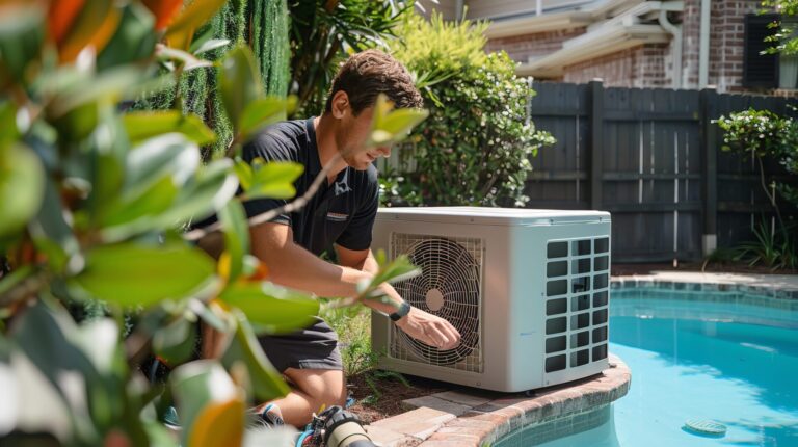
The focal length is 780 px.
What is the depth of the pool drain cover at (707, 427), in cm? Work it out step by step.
Endpoints: (683, 426), (726, 429)
Real size ≈ 16.6 cm
Size in the image = sqrt((726 - 683)^2 + (429 - 426)^2) = 43 px
Depth = focal length * real size / size in the image = 780 * 16.6 / 43 = 301.1 cm
